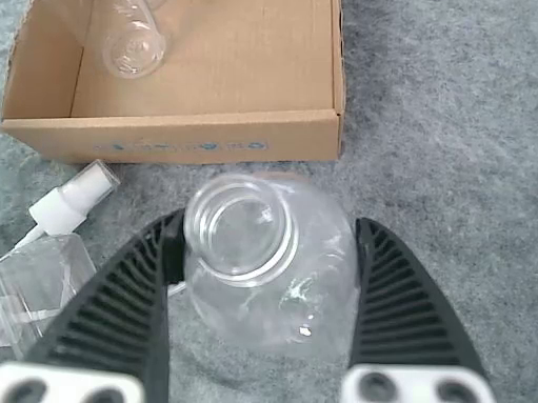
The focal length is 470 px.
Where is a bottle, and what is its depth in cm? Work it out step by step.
Pixel: (272, 263)
Endpoints: (185, 266), (356, 266)
Apparent size = 356 - 185 = 171 px
Actual size: about 4.6 cm
Distance = focal length * actual size / apparent size = 470 * 4.6 / 171 = 12.6 cm
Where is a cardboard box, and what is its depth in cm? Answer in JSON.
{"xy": [245, 87], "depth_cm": 34.4}
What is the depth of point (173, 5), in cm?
37.9
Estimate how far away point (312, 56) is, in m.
0.347
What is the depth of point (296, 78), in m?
0.341
